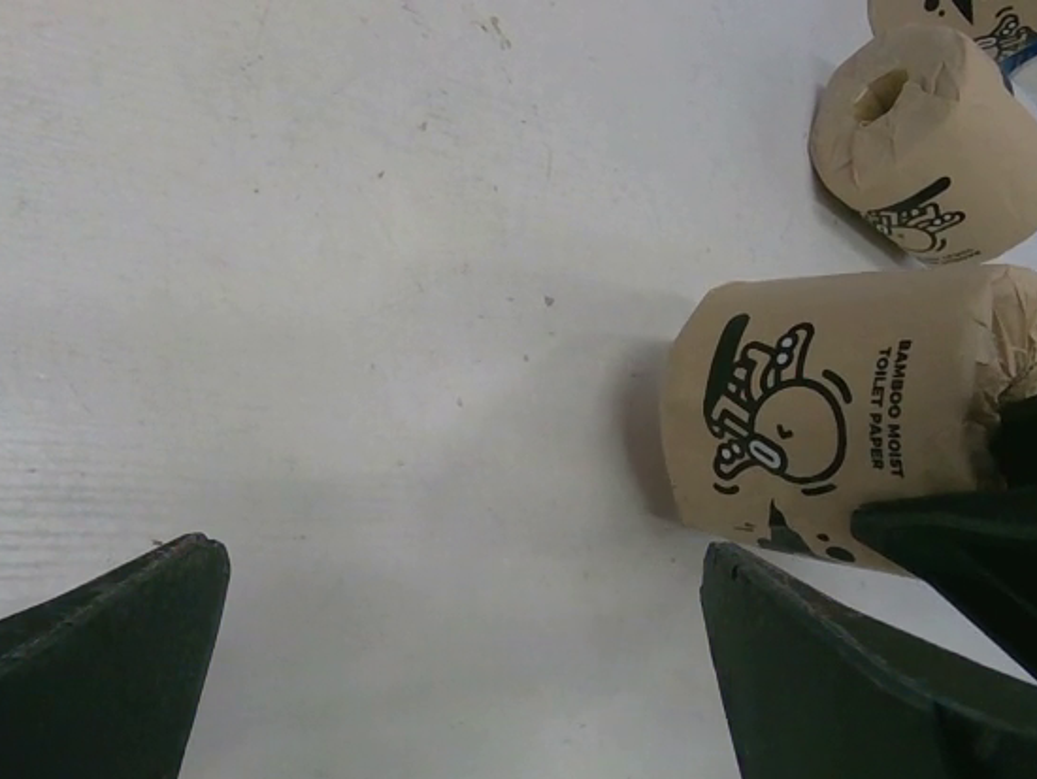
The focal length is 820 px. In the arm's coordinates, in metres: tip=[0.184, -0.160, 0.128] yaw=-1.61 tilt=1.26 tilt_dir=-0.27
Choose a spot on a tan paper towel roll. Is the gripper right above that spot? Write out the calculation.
Tan paper towel roll: at (939, 159)
Spot straight below the gripper: (238, 614)
Gap right in the picture ≈ 0.329 m
Gap up in the picture ≈ 0.260 m
Picture right, in the arm's axes = (cos(yaw), sin(yaw)) = (cos(-1.61), sin(-1.61)) = (-0.039, -0.999)
Picture up, in the arm's axes = (-sin(yaw), cos(yaw)) = (0.999, -0.039)
Move = gap right * picture right + gap up * picture up = 0.329 * (-0.039, -0.999) + 0.260 * (0.999, -0.039) = (0.247, -0.339) m
Goal = tip + move = (0.184, -0.160) + (0.247, -0.339) = (0.431, -0.499) m
Distance to move = sqrt(0.247^2 + (-0.339)^2) = 0.419 m
Lined up (within 0.02 m)? 0.419 >= 0.02, so no
